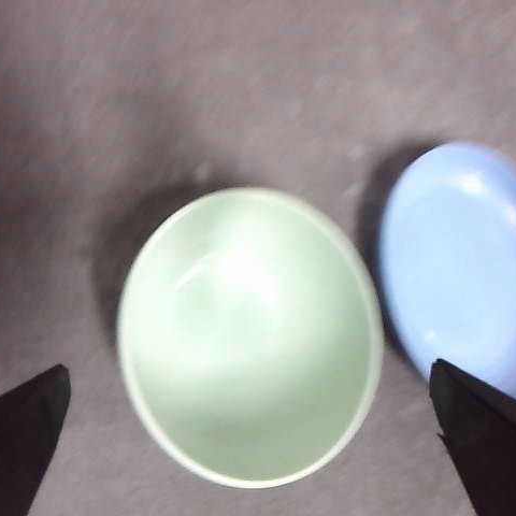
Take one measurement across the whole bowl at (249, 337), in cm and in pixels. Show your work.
Physical size ≈ 13.9 cm
Edge pixels: (210, 194), (288, 482)
Size in the image = √((288 − 210)² + (482 − 194)²) = 298 px
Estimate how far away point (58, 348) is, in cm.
23.7
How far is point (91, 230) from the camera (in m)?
0.254
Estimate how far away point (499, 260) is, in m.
0.397
